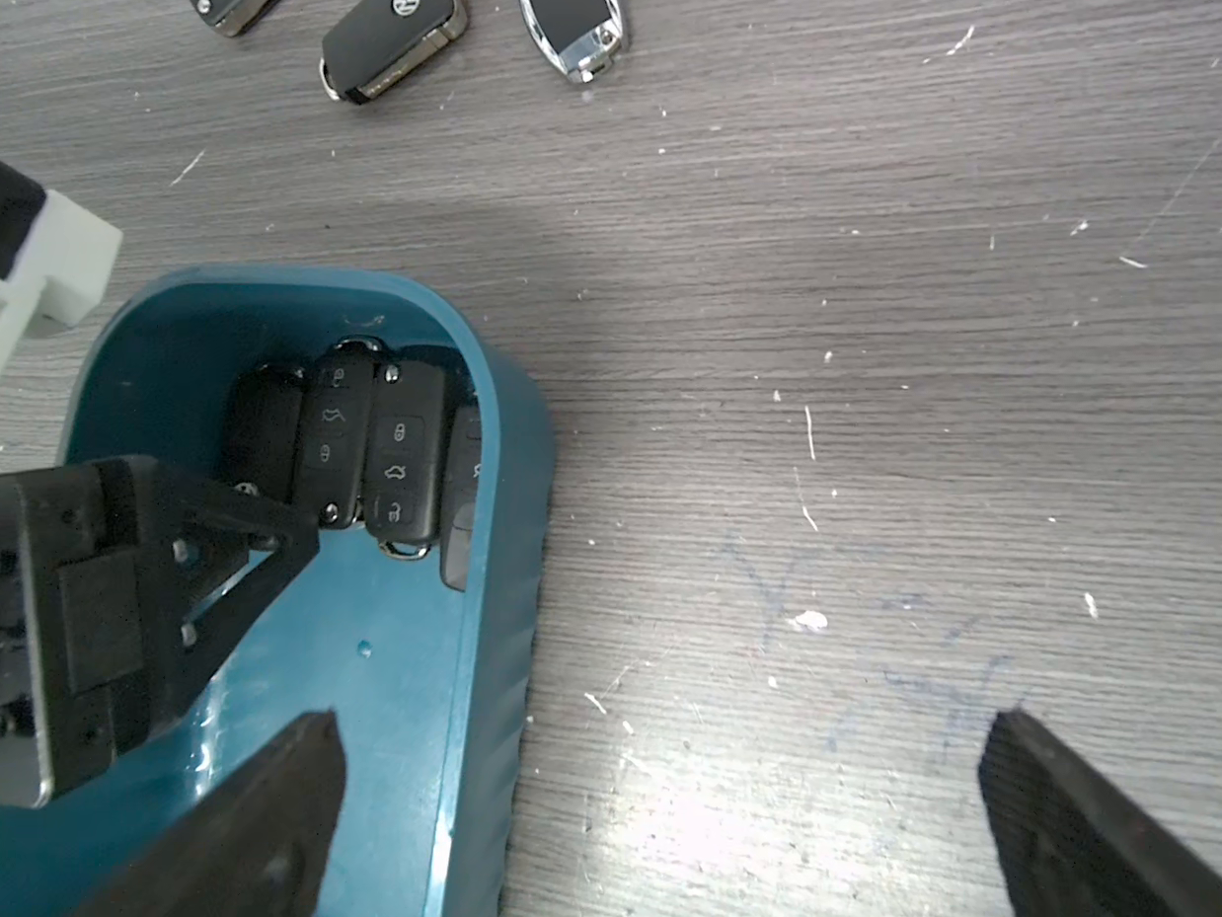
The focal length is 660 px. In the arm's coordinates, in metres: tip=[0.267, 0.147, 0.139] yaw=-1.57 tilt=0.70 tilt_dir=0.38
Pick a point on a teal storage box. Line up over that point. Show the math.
Teal storage box: at (391, 649)
Where the gripper would land: (805, 605)
Error right in the image: about -0.155 m
Error up in the image: about -0.022 m
Image right, in the arm's axes = (cos(yaw), sin(yaw)) = (cos(-1.57), sin(-1.57)) = (0.001, -1.000)
Image up, in the arm's axes = (-sin(yaw), cos(yaw)) = (1.000, 0.001)
Move = error right * image right + error up * image up = -0.155 * (0.001, -1.000) + (-0.022) * (1.000, 0.001) = (-0.022, 0.155) m
New position = tip + move = (0.267, 0.147) + (-0.022, 0.155) = (0.245, 0.302) m
Length of the move = sqrt((-0.022)^2 + 0.155^2) = 0.157 m
Lined up before moving (within 0.02 m)? 0.157 >= 0.02, so no
